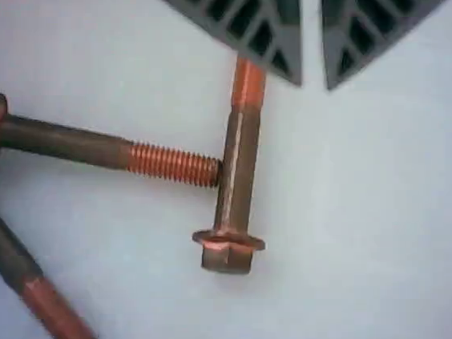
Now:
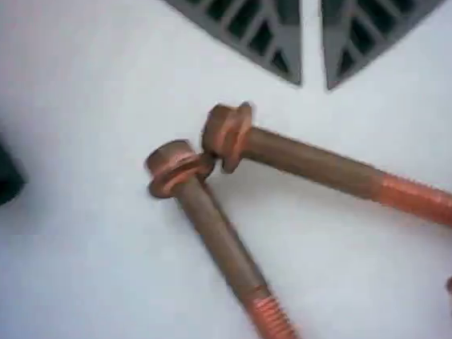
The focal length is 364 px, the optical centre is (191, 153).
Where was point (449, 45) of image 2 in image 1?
out of view
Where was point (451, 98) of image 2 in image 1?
out of view
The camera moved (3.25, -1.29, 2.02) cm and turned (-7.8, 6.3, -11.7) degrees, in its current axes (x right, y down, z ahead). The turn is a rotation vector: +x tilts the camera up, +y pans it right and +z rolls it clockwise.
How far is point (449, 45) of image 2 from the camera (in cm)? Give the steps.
Same point in image 1: out of view, so can't triangulate
Estimated depth ≈ 20.2 cm
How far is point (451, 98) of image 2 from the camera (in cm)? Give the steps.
Same point in image 1: out of view, so can't triangulate
Estimated depth ≈ 21.5 cm
